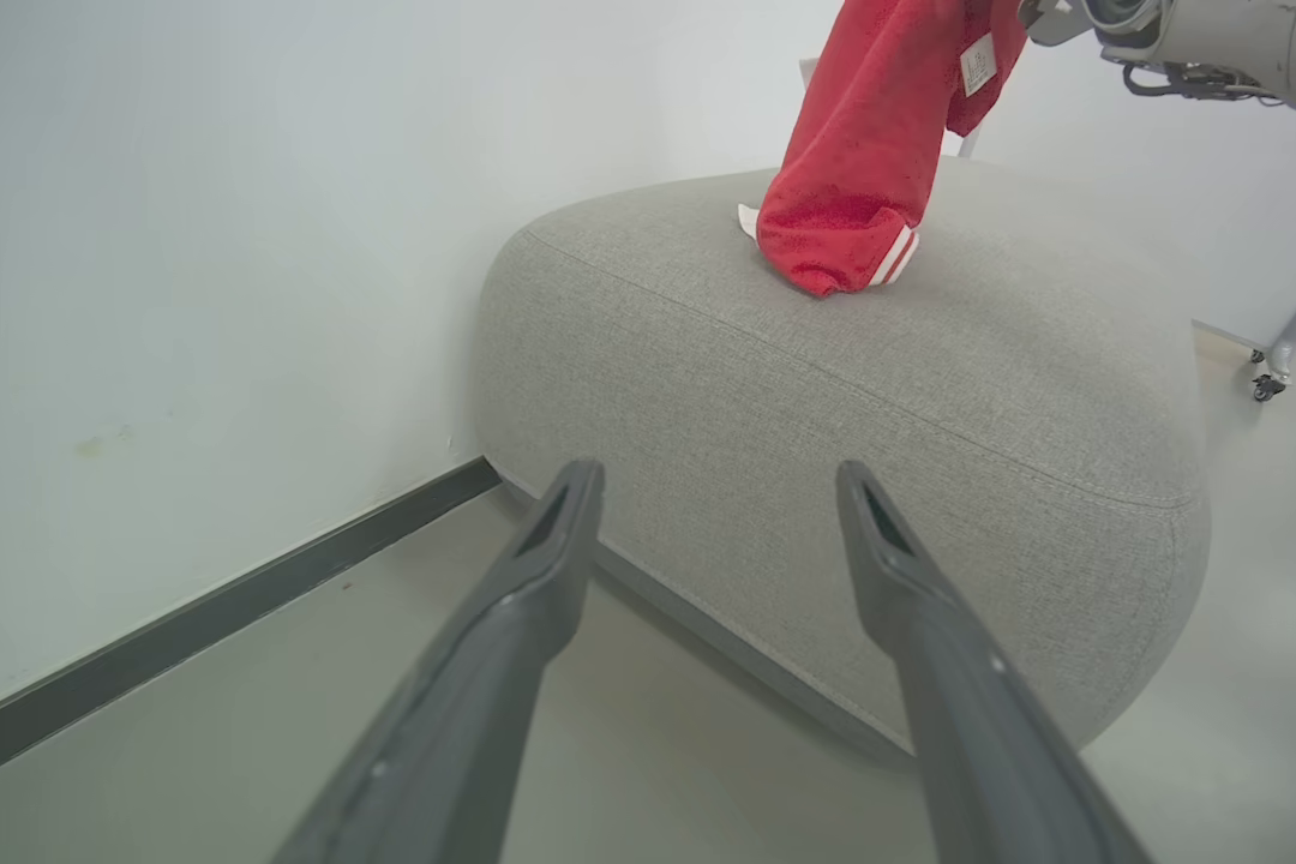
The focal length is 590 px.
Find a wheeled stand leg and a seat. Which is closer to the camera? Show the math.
Wheeled stand leg: at (1273, 377), depth ≈ 133.3 cm
Seat: at (904, 395), depth ≈ 34.6 cm
Comparison: 34.6 < 133.3
Answer: seat
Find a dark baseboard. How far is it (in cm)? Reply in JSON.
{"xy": [220, 612], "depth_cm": 47.8}
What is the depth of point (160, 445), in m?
0.390
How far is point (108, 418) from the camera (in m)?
0.358
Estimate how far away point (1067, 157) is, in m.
1.384
